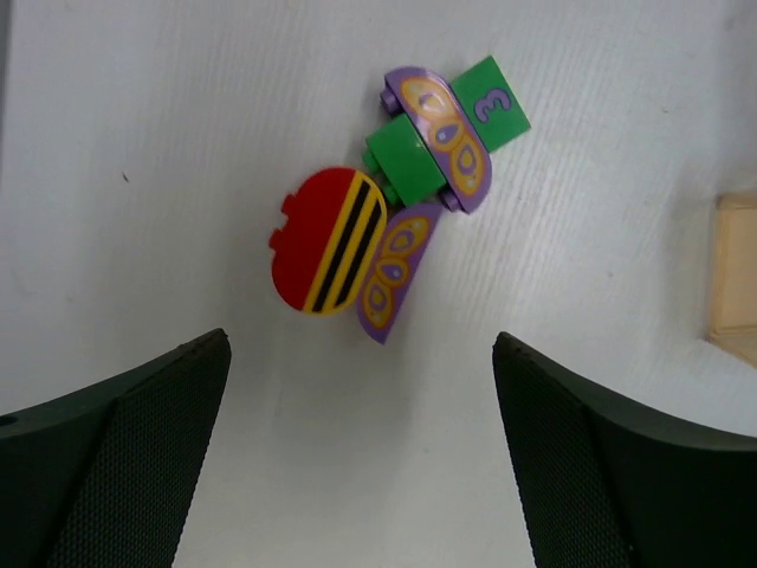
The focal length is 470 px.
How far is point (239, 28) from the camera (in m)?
0.202
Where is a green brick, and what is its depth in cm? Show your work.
Location: (481, 88)
Edges: (469, 69), (510, 140)
Apparent size = √((510 - 469)² + (140 - 69)²) = 82 px
Actual size ≈ 3.1 cm
Depth = focal length × actual size / apparent size = 470 × 3.1 / 82 = 17.8 cm
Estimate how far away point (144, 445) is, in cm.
9.8
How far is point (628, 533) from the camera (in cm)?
7.0
